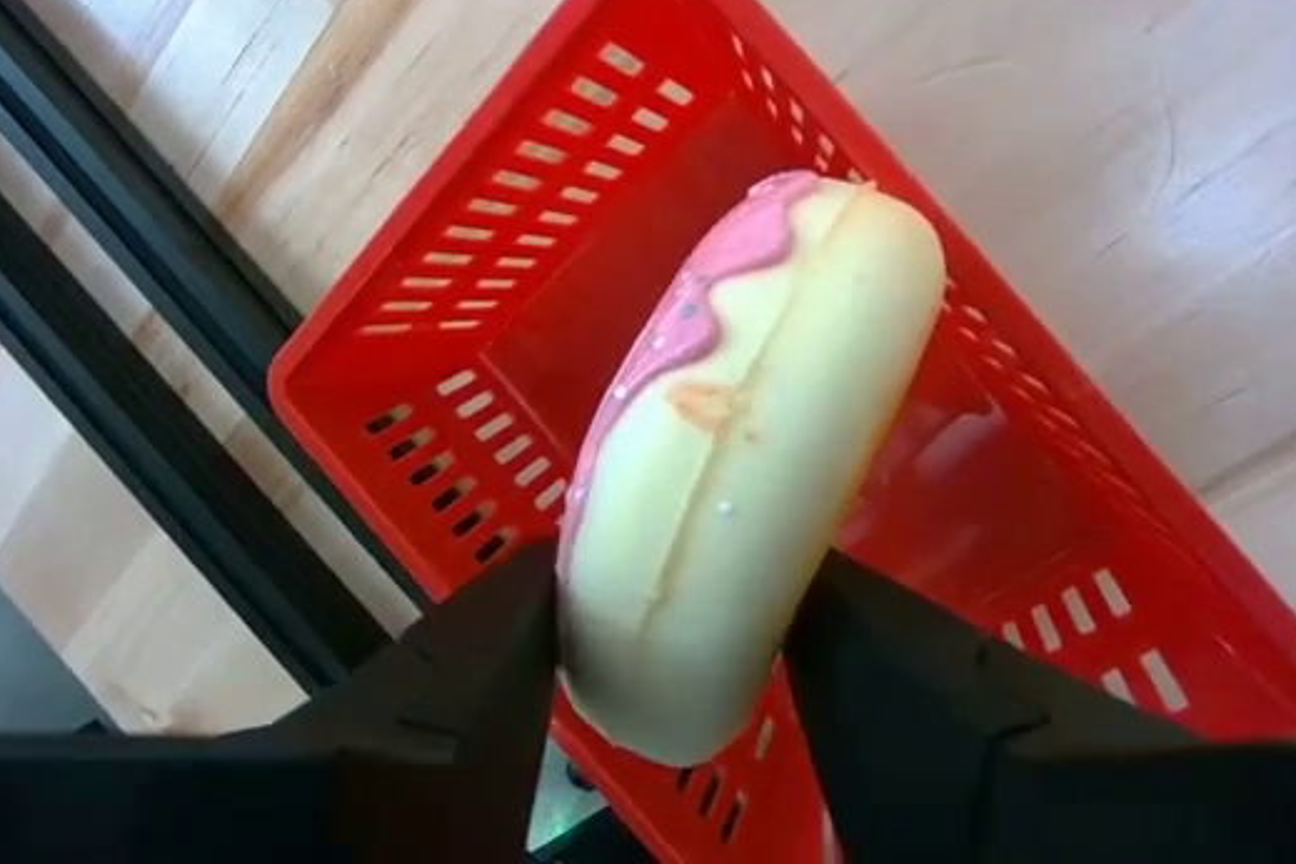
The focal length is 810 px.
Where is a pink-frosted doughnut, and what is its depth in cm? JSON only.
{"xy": [755, 440], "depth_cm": 7.8}
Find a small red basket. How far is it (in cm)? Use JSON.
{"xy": [540, 290], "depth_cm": 19.2}
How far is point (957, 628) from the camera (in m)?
0.076
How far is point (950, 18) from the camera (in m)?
0.153
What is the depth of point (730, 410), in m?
0.079
